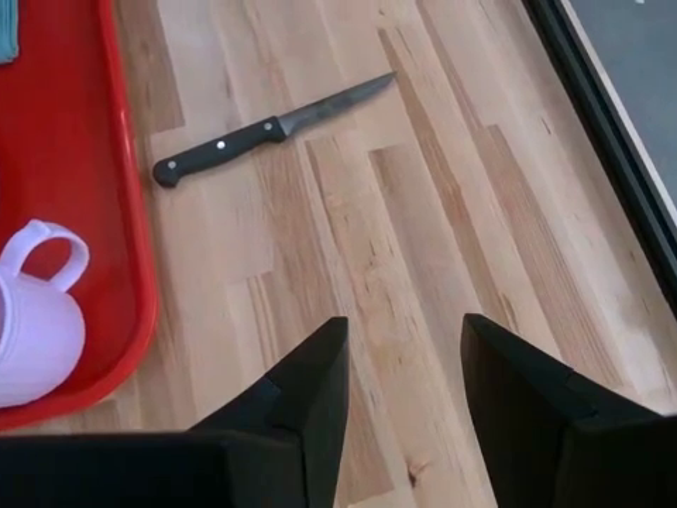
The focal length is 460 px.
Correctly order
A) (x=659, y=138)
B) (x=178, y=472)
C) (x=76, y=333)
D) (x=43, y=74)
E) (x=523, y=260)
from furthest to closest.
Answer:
(x=659, y=138) > (x=43, y=74) > (x=523, y=260) > (x=76, y=333) > (x=178, y=472)

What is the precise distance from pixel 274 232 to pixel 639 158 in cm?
29.3

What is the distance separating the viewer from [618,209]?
0.36 meters

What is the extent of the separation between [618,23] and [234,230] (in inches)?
66.01

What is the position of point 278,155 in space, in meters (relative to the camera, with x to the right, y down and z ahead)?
(-0.047, -0.078, 0.369)

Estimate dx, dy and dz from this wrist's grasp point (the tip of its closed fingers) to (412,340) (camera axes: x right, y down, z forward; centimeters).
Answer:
(3.8, 4.3, 22.0)

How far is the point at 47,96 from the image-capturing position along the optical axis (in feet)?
1.25

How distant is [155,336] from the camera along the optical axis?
12.95 inches

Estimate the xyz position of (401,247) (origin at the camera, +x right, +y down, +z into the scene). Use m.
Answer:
(0.048, -0.005, 0.348)

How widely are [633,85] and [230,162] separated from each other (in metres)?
1.52

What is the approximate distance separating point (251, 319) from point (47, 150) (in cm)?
21.2

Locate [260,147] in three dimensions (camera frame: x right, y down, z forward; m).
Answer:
(-0.062, -0.085, 0.372)

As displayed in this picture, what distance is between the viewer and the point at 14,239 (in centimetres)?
26.1

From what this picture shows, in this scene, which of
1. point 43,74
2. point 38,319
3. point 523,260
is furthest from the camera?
point 43,74

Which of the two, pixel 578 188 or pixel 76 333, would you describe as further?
pixel 578 188

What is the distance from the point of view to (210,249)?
0.35 metres

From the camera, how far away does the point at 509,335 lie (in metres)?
0.09

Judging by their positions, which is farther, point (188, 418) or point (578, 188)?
point (578, 188)

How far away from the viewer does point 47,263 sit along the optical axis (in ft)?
1.11

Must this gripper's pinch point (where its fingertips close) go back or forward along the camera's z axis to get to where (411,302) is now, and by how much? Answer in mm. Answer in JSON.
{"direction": "forward", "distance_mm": 228}

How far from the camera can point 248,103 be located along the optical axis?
0.38m

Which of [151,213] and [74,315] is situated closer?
[74,315]

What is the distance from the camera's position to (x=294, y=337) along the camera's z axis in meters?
0.33

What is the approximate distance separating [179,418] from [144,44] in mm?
308

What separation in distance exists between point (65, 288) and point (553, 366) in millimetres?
321

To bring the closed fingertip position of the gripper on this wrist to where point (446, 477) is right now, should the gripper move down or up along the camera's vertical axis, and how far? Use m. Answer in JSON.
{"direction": "down", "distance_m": 0.131}

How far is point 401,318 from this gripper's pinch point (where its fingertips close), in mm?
229
